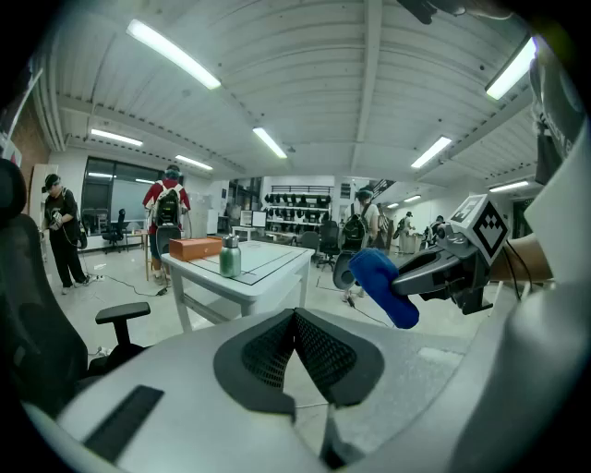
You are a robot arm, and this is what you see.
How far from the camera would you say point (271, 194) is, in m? around 4.03 m
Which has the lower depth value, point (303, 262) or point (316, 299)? point (303, 262)
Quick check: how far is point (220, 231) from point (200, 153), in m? around 3.11 m
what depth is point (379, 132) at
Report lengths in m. around 2.05 m
